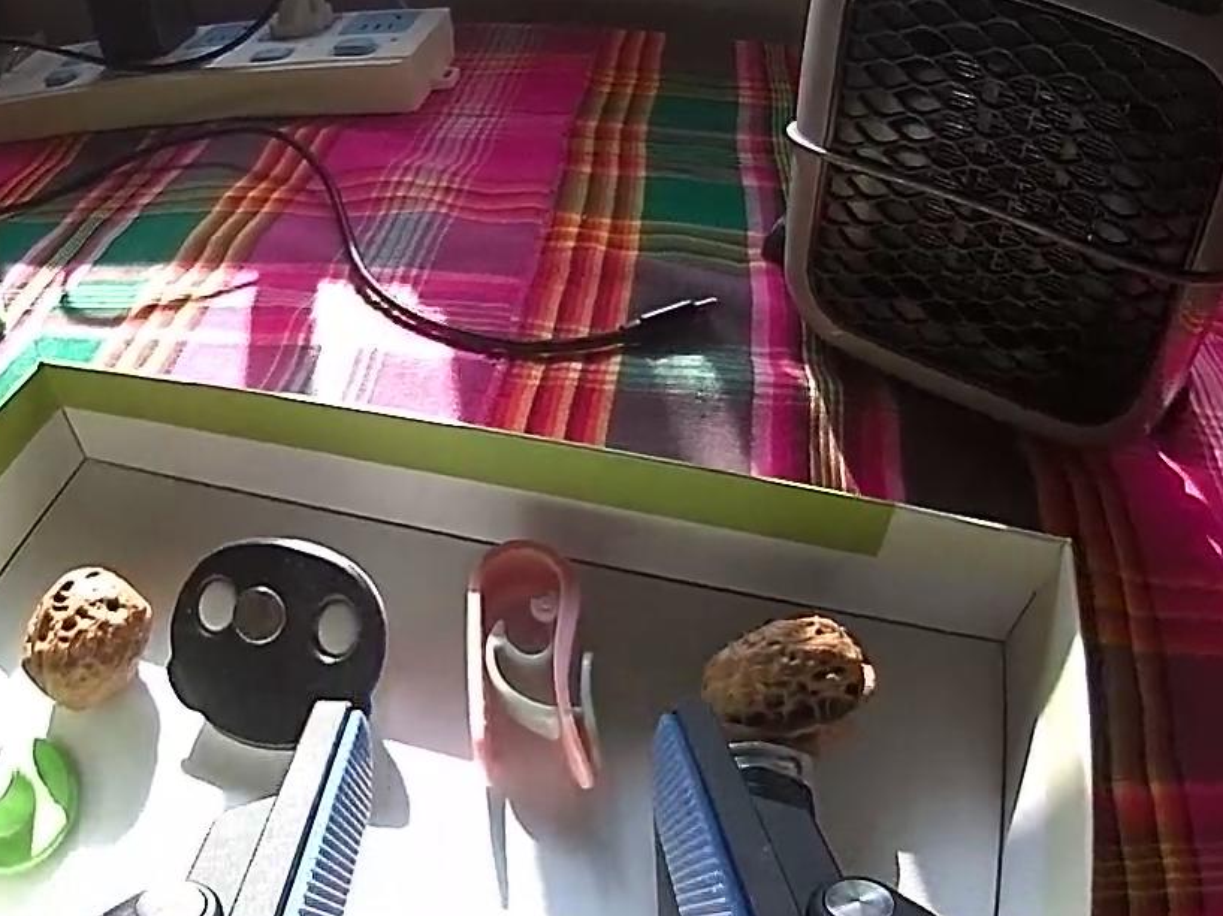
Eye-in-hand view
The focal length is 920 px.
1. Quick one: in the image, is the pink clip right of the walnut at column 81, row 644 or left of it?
Right.
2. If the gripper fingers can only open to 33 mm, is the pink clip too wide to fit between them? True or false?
False.
